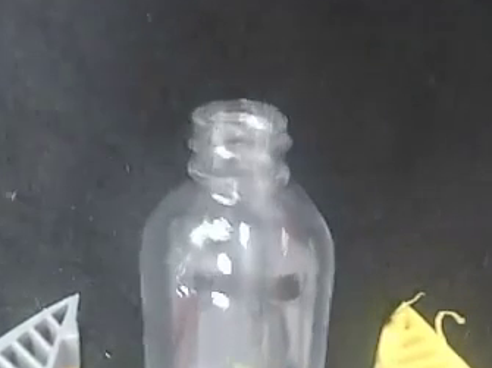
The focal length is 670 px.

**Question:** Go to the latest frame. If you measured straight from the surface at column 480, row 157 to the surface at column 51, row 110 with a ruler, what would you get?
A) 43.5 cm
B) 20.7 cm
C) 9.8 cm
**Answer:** C) 9.8 cm

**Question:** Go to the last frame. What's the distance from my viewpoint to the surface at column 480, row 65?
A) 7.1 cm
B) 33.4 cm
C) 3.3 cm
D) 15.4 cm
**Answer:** D) 15.4 cm

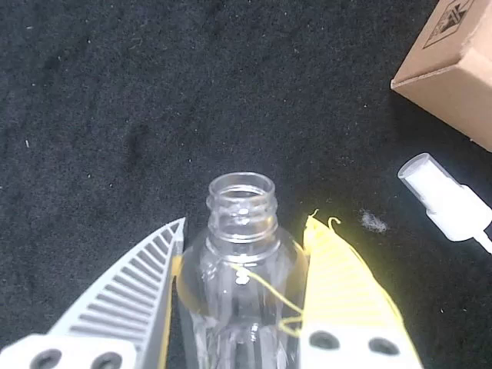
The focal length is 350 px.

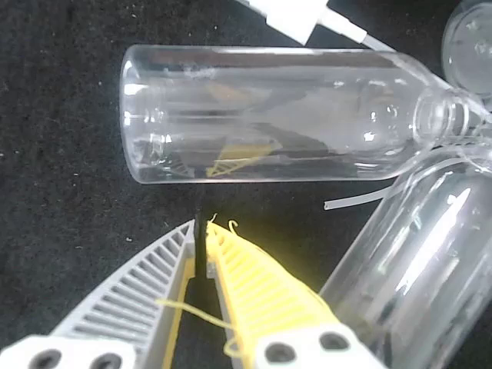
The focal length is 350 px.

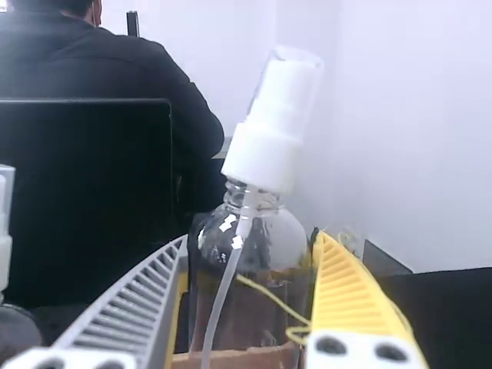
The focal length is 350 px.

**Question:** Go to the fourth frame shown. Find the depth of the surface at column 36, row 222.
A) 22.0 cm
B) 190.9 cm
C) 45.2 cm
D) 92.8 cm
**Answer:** C) 45.2 cm

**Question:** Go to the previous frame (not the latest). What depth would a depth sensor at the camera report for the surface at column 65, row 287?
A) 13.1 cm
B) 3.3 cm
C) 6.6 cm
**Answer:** A) 13.1 cm

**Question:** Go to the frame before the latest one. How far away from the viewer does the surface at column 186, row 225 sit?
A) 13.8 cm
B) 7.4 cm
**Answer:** A) 13.8 cm

